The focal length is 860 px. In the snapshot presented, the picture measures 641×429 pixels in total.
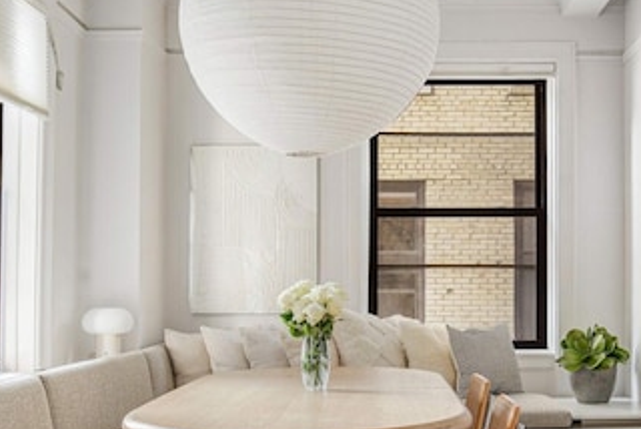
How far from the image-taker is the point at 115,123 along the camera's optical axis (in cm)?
496

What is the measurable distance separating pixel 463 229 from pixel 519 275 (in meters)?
0.46

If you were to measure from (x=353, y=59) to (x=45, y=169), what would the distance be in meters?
2.44

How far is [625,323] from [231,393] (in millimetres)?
2917

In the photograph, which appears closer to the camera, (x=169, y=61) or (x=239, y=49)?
(x=239, y=49)

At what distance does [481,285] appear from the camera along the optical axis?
5398 millimetres

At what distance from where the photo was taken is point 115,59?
16.4 ft

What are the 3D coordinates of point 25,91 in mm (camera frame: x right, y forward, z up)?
(-1373, 4216, 569)

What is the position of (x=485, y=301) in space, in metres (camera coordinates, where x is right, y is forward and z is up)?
(1.06, 5.39, -0.56)

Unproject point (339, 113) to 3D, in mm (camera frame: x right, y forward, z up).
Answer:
(61, 2630, 304)

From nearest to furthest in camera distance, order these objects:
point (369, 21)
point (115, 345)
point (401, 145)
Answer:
1. point (369, 21)
2. point (115, 345)
3. point (401, 145)

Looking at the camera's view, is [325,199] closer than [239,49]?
No

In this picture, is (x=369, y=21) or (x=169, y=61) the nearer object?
(x=369, y=21)

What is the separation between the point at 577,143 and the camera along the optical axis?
5220 mm

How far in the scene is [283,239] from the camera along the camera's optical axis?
5.25m

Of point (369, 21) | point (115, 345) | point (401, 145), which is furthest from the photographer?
point (401, 145)

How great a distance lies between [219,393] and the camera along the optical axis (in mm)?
3216

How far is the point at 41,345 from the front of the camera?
4387mm

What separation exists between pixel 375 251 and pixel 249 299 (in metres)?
0.85

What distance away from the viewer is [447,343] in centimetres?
492

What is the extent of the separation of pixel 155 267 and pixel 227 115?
2.54 metres

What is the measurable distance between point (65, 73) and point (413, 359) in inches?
96.1

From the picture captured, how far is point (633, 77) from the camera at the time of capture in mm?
4997
